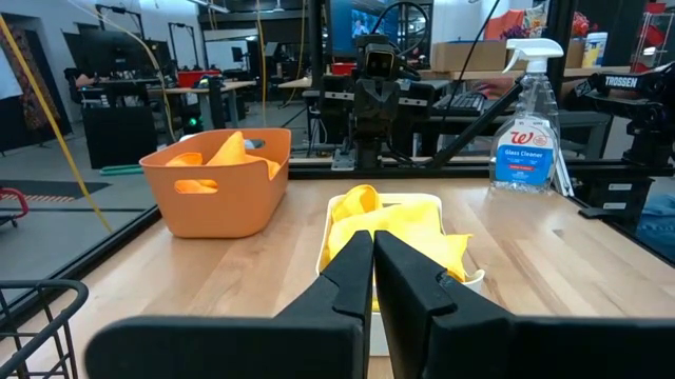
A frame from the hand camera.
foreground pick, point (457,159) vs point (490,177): point (490,177)
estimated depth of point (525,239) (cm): 47.8
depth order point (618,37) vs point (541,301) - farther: point (618,37)
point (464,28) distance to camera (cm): 229.8
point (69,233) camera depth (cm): 246.3
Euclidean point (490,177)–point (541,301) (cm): 38.0
